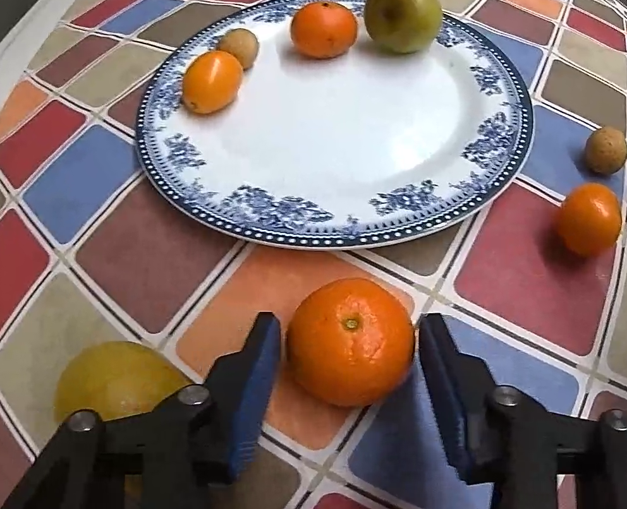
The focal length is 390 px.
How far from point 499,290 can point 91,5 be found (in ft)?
1.583

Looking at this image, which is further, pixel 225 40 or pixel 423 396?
pixel 225 40

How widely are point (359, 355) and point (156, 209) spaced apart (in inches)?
4.70

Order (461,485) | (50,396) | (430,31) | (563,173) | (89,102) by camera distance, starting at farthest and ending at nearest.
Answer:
(89,102), (430,31), (563,173), (50,396), (461,485)

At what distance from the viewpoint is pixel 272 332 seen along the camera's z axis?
0.379ft

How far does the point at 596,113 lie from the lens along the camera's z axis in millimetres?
190

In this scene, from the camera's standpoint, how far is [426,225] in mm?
142

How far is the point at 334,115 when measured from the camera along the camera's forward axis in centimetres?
18.9

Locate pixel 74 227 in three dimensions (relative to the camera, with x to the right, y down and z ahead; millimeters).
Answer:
(-122, -11, 170)

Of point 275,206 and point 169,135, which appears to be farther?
point 169,135

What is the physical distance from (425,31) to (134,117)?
18.0cm

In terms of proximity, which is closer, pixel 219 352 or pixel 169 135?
pixel 219 352

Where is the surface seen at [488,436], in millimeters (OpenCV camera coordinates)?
(35, 39, 69)

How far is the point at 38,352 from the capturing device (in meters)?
0.139

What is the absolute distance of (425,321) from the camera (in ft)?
0.377

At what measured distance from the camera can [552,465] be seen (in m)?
0.054

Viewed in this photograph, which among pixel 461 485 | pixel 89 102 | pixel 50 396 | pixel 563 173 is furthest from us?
pixel 89 102

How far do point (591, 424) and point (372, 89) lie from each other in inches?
7.46

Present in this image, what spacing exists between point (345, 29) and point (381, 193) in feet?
0.376

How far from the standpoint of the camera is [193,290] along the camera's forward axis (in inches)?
5.92

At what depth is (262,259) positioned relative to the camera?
155mm

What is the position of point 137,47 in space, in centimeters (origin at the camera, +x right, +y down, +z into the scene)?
(-14.4, -15.9, 25.3)

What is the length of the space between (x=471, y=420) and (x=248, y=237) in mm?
101
